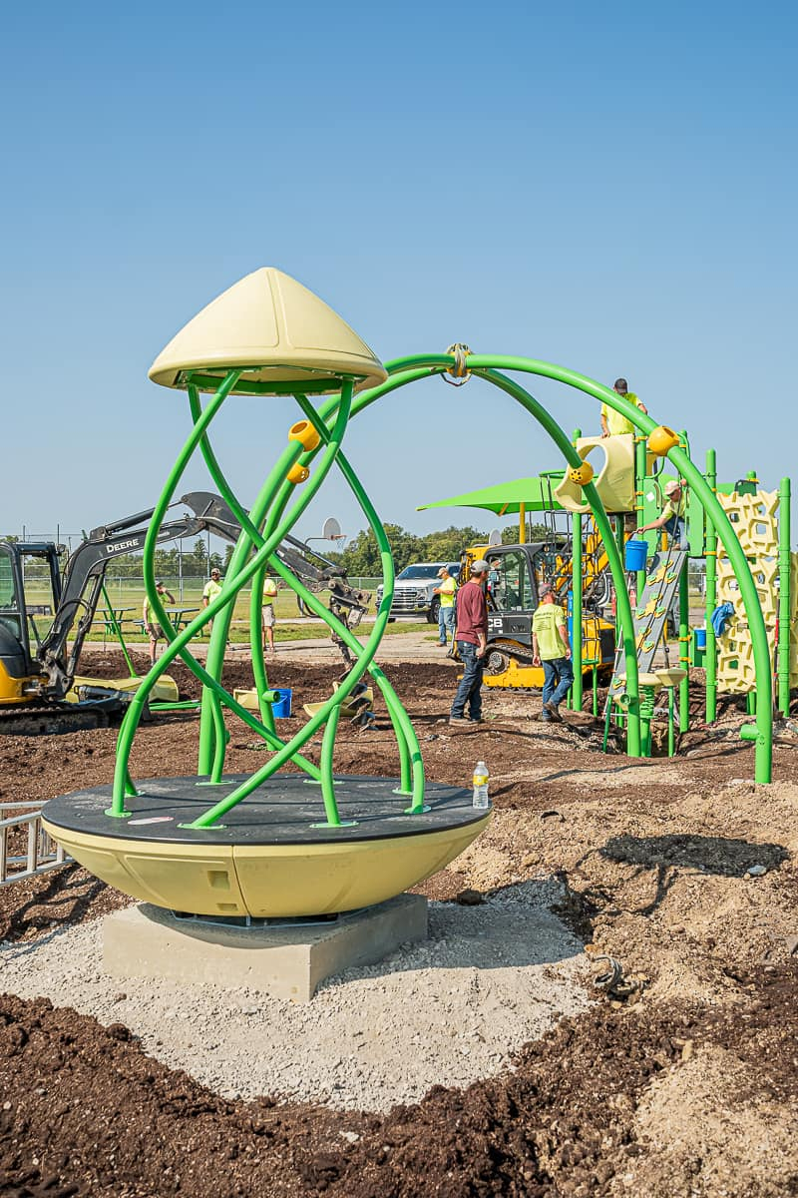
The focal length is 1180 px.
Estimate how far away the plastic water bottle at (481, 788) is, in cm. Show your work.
Opposite edges: (480, 761), (480, 809)
Physical span ≈ 25.2 cm
Apparent span = 809 - 761 = 48 px
Distance = focal length × physical span / apparent span = 1180 × 25.2 / 48 = 619.5 cm
